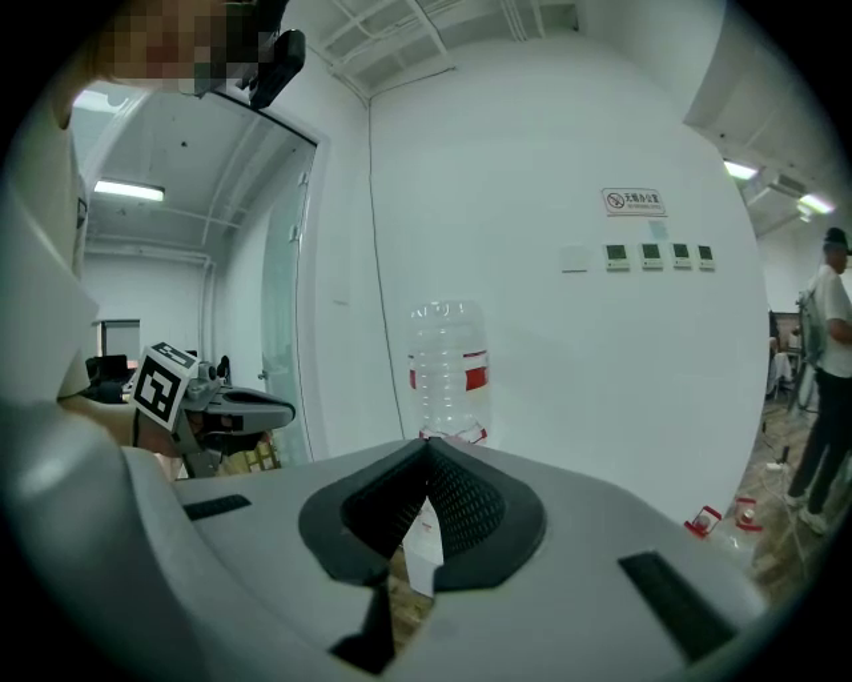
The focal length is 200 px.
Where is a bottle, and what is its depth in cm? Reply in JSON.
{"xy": [450, 362], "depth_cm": 52.6}
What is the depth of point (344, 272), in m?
0.96
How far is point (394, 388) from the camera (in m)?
0.89
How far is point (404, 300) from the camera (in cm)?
85.8
